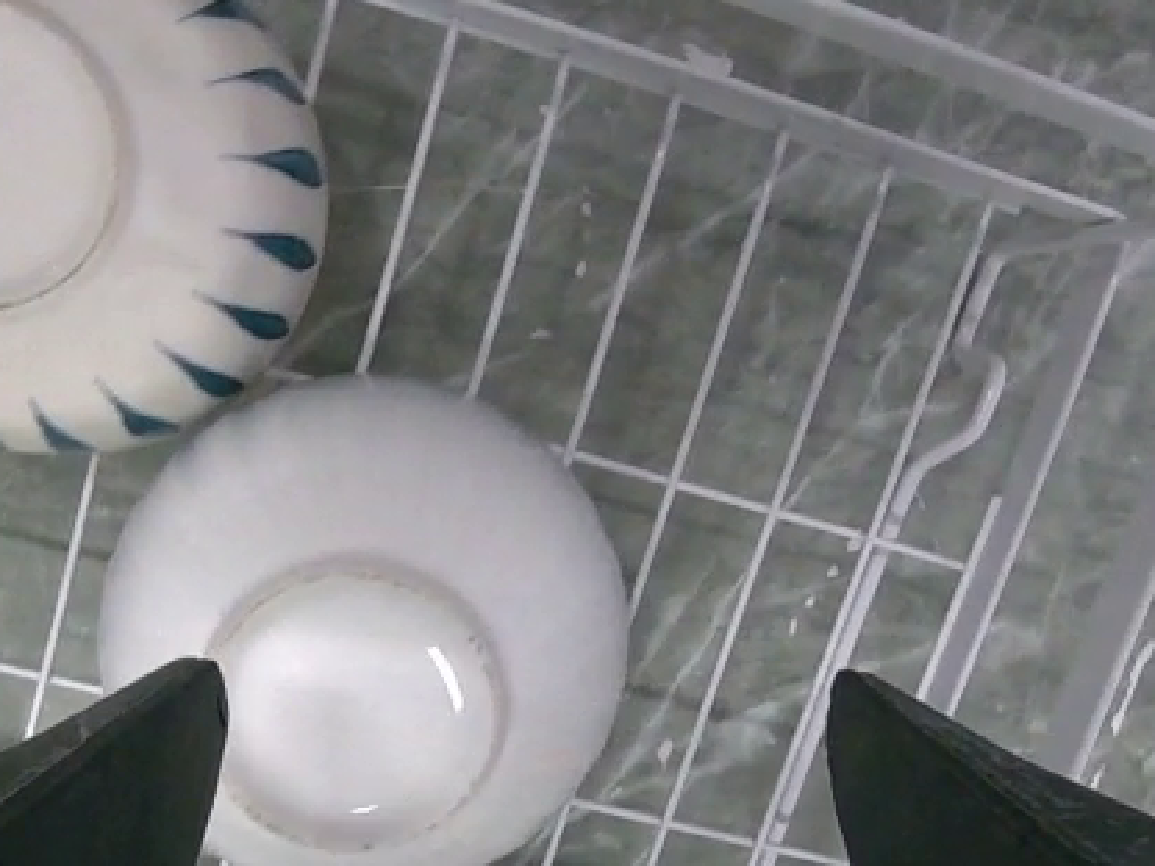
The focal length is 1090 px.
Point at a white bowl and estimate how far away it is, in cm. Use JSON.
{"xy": [398, 575], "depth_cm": 19.8}
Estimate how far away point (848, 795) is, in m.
0.137
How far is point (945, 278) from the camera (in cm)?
30.3
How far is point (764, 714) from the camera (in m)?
0.322
